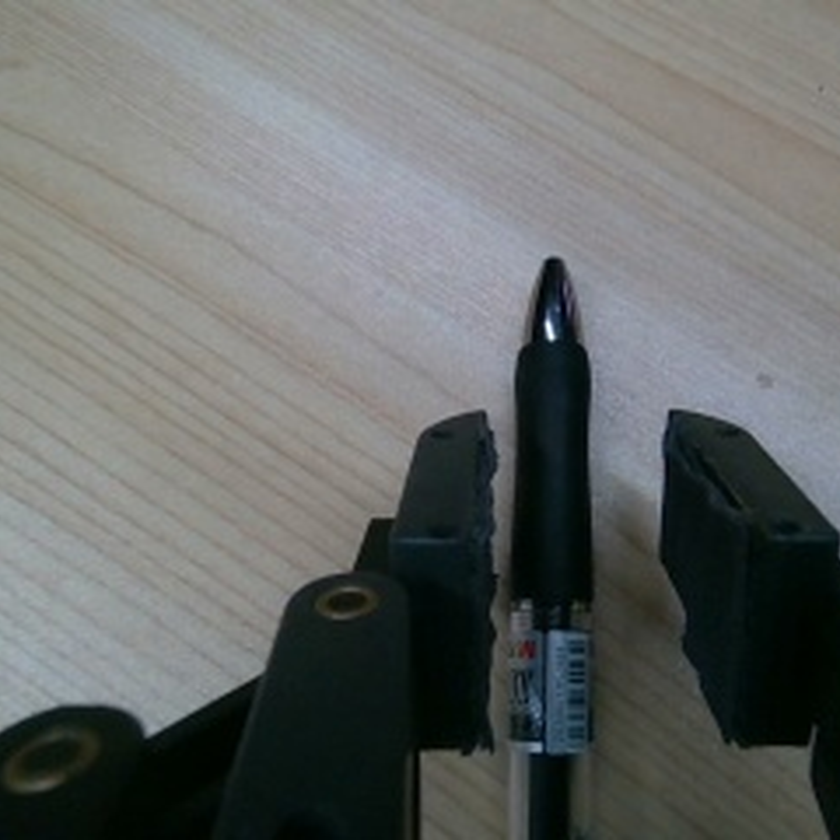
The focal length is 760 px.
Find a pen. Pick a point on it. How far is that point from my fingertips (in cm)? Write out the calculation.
Where the fingertips would meet: at (573, 464), depth ≈ 11.2 cm
Pen: at (554, 369), depth ≈ 9.5 cm
Forward = object depth − fingertip depth = 9.5 − 11.2 = -1.7 cm
Right of the fingertips ≈ -0.4 cm
Down from the fingertips ≈ -1.3 cm
Distance = √(forward² + right² + down²) = √((-1.7)² + (-0.4)² + (-1.3)²) = 2.2 cm
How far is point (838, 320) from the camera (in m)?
0.129
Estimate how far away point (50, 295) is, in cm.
12.8
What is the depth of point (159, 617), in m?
0.113
